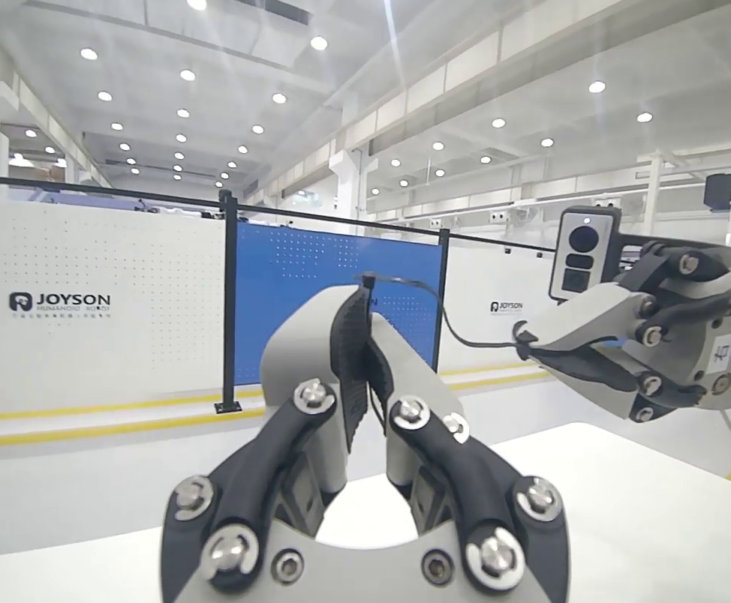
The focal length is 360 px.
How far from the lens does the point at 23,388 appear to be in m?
1.556

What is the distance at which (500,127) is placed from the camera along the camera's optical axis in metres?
5.783

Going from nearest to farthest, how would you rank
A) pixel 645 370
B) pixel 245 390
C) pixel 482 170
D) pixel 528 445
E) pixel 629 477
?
pixel 645 370
pixel 629 477
pixel 528 445
pixel 245 390
pixel 482 170

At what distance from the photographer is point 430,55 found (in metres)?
5.062

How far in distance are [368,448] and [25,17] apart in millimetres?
6472

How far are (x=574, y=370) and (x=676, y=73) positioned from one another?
5877 millimetres

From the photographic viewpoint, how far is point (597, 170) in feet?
17.123

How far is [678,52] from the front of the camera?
377.6 centimetres

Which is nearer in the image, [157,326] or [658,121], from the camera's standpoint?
[157,326]

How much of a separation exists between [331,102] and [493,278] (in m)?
4.911

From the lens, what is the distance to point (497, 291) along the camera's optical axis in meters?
2.803

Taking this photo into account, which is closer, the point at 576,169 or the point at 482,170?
the point at 576,169

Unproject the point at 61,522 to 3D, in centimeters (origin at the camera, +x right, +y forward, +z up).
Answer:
(-97.5, 104.9, -70.4)

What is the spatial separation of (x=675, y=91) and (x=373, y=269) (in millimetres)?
4723

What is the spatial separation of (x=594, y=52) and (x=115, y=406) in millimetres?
5934

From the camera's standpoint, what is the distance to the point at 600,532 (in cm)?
37.9

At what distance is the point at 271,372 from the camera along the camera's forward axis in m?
0.100

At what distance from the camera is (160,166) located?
7.246m

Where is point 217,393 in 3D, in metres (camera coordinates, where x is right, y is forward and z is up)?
(-0.841, 1.998, -0.522)

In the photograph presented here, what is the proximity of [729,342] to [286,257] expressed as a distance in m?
2.023

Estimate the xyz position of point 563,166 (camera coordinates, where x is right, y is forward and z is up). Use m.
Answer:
(3.050, 5.568, 2.085)

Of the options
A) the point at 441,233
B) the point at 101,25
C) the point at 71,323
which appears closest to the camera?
the point at 71,323

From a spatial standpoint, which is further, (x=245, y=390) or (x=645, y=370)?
(x=245, y=390)
